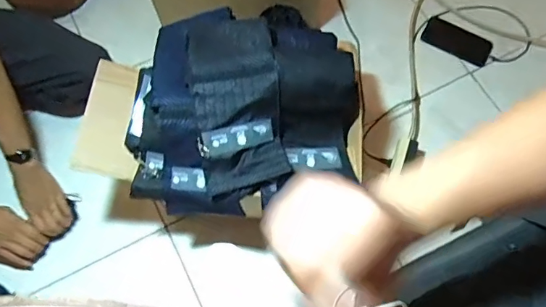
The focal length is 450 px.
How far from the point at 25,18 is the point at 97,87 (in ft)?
0.987

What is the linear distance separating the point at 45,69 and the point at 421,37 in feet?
2.829

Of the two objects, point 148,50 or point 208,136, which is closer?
point 208,136

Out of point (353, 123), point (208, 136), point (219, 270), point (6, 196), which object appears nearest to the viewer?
point (208, 136)

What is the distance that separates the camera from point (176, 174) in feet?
2.484

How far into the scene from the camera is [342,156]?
31.22 inches

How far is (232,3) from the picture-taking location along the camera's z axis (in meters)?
0.988

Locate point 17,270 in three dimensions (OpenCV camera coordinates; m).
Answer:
(-0.526, 0.241, 0.925)

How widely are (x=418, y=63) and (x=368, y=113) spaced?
17.5 cm

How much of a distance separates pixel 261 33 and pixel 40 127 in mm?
601

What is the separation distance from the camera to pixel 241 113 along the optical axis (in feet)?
2.387

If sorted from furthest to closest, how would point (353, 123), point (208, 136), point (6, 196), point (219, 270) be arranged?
point (6, 196) → point (219, 270) → point (353, 123) → point (208, 136)

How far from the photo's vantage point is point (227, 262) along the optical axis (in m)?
0.907

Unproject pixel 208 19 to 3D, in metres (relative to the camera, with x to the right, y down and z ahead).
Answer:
(-0.114, -0.235, 0.788)

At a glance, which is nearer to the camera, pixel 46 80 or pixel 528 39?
pixel 46 80

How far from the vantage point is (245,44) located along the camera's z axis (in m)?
0.733

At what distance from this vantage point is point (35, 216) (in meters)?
0.893

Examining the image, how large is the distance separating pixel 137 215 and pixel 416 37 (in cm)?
77.7

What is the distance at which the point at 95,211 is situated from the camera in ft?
3.171

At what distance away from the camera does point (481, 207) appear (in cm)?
33.1

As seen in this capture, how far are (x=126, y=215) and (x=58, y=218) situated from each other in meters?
0.129

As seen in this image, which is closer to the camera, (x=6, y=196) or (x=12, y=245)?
(x=12, y=245)

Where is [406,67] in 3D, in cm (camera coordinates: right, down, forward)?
(32.2, -20.7, 108.2)
